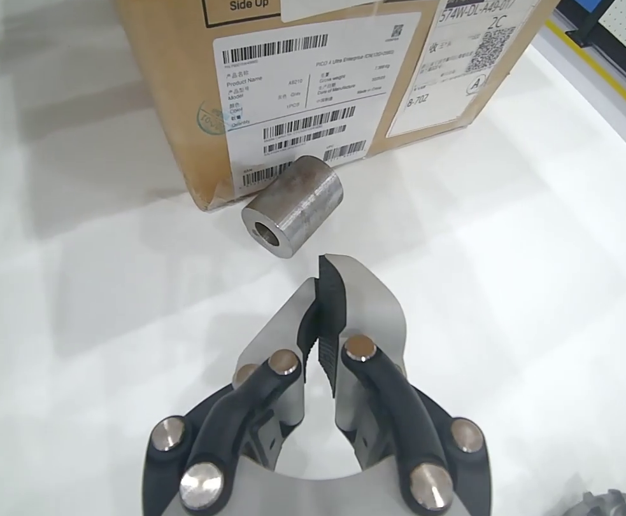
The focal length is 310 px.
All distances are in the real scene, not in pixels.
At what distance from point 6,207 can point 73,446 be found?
0.150 metres

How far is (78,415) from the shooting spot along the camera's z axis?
0.505 ft

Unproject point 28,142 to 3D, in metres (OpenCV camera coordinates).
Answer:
(-0.195, -0.078, 0.213)

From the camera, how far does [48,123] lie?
8.69 inches

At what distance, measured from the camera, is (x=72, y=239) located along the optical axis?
0.189 meters

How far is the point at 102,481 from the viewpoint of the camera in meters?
0.144

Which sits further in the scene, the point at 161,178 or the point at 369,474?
the point at 161,178

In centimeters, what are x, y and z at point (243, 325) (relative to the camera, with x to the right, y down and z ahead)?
(-3.9, 4.0, 17.7)

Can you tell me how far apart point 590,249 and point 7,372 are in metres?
0.379

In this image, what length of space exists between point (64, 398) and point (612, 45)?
8.530ft

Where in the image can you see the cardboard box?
(327, 55)

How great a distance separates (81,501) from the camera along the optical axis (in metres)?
0.140

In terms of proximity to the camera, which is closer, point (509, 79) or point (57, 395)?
point (57, 395)

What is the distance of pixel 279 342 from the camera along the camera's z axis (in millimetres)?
96

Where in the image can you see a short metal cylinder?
(295,207)

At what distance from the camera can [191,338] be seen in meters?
0.172

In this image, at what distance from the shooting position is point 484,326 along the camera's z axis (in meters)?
0.187

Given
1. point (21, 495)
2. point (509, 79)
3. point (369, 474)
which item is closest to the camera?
point (369, 474)

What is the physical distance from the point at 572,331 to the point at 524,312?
0.120 ft
